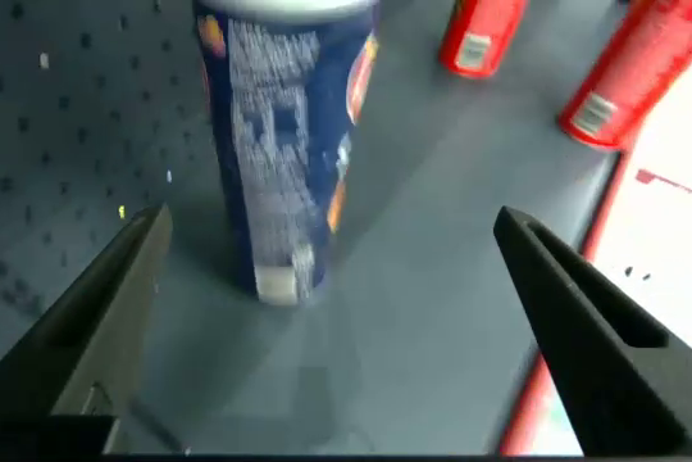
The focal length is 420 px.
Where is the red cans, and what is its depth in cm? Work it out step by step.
Position in the image: (478, 31)
Edge pixels: (449, 23), (509, 43)
Span in the image = √((509 − 449)² + (43 − 23)²) = 63 px
Physical span ≈ 6.3 cm
Depth = focal length × physical span / span in the image = 420 × 6.3 / 63 = 42.0 cm
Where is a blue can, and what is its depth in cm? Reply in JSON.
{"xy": [278, 153], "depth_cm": 18.1}
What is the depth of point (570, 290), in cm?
9.5
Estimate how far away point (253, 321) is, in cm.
29.2
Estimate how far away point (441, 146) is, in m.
0.407
